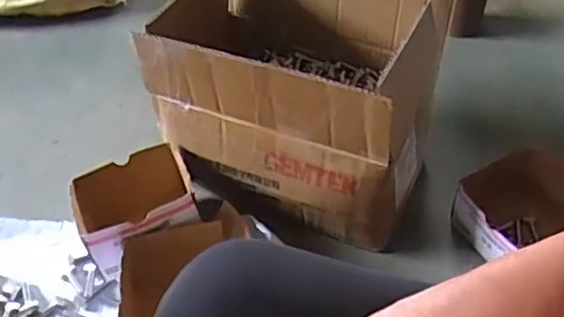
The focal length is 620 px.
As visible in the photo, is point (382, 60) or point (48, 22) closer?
point (382, 60)

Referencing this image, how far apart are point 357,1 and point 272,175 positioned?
25.6 cm

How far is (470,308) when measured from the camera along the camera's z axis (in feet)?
0.988

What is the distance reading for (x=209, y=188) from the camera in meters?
0.904

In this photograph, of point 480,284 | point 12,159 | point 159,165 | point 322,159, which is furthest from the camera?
point 12,159

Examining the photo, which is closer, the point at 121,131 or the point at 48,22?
the point at 121,131

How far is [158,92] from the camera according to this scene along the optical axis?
31.78 inches

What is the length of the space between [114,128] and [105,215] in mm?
197

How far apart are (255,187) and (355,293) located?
453mm

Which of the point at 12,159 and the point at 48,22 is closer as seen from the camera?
the point at 12,159

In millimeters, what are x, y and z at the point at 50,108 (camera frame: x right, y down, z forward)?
(-395, -85, 1054)

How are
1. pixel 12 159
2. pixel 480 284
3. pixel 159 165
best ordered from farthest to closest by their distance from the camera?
pixel 12 159, pixel 159 165, pixel 480 284

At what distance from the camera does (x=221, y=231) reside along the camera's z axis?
30.54 inches

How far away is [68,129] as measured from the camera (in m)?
1.027

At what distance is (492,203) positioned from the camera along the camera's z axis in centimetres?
83.4

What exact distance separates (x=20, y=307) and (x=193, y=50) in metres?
0.392

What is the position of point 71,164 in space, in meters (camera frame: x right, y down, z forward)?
(-0.337, 0.009, 0.989)

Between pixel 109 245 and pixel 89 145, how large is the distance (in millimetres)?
303

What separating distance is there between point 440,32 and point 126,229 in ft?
1.519

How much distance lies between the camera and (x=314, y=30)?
0.893m

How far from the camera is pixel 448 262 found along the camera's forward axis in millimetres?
819

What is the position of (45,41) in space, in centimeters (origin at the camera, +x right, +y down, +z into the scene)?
(-44.3, -21.9, 115.9)

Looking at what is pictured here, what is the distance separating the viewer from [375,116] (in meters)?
0.657
